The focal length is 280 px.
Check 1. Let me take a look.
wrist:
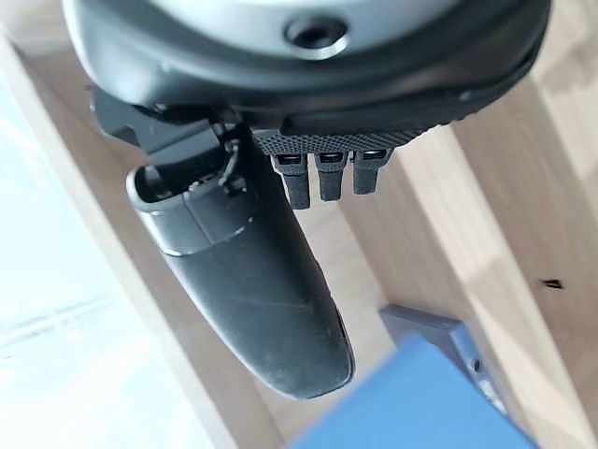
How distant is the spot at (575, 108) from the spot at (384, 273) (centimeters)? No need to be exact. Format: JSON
{"answer_cm": 34}
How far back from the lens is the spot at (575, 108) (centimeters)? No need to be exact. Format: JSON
{"answer_cm": 37}
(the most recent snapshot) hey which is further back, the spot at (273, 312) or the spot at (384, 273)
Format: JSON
{"answer": "spot at (384, 273)"}
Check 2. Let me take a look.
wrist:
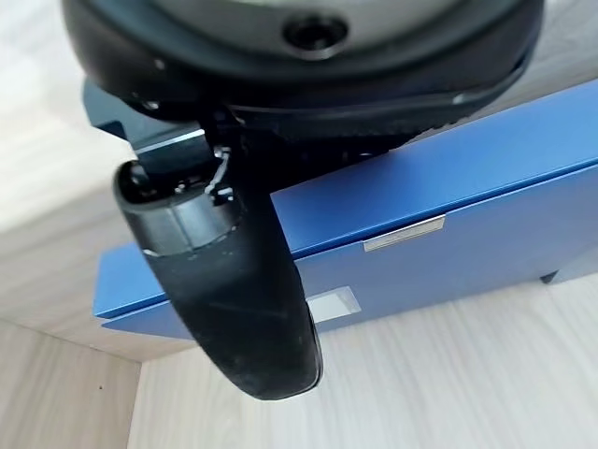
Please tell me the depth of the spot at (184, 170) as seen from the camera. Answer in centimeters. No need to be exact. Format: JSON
{"answer_cm": 6}
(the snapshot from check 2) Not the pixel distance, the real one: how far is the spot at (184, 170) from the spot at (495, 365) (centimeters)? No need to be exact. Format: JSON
{"answer_cm": 30}
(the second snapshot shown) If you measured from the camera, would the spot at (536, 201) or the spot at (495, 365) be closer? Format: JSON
{"answer": "spot at (536, 201)"}
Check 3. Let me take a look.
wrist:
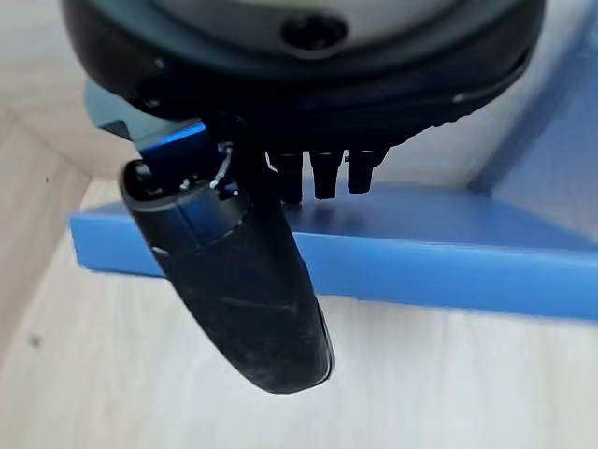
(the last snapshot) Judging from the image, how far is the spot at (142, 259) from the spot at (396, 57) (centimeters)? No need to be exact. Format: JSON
{"answer_cm": 11}
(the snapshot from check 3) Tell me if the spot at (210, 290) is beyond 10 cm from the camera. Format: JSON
{"answer": false}
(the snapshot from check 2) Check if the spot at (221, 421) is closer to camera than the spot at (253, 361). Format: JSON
{"answer": false}
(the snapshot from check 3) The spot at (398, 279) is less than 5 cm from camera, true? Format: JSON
{"answer": false}
